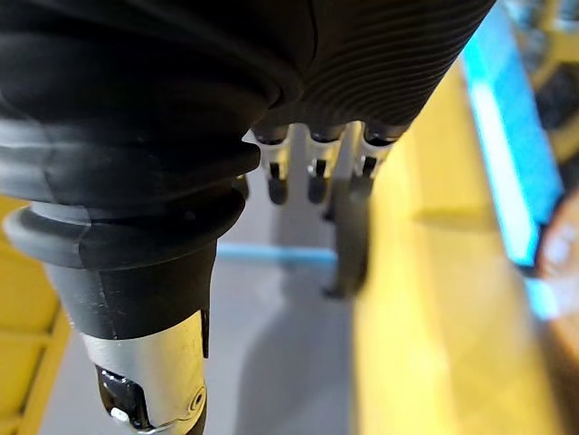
Can you tell how far the spot at pixel <350, 43> is from the camera, in inches? Roughly is fine. Say it as you would aloud.
Answer: two inches
which of the spot at pixel <91, 158> and the spot at pixel <204, 233> does the camera see from farther away
Answer: the spot at pixel <204, 233>
Not the pixel distance, the real one: how far is the spot at pixel <305, 82> from the spot at pixel <67, 271>, in inches? Roughly is fine. Say it as you would aloud.
Answer: three inches
What depth would a depth sensor at the camera report for the spot at pixel <124, 307>, in inches? Roughly is fine. Say it as you would aloud.
Answer: three inches
Which of the spot at pixel <283, 133> and the spot at pixel <67, 271> is at the front, depth-wise?
Answer: the spot at pixel <67, 271>
How far off is the spot at pixel <124, 307> from the spot at pixel <204, 233>, in inches? Roughly is fine. Say it as you would aloud.
Answer: one inch
How far does the spot at pixel <305, 82> lie from the point of view of this shot, in inches? Roughly is fine. Say it as you would aloud.
Answer: three inches
how far the spot at pixel <283, 133> from the spot at pixel <350, 43>
Use inches. Roughly is fine. Say it as you would aloud.
Answer: three inches
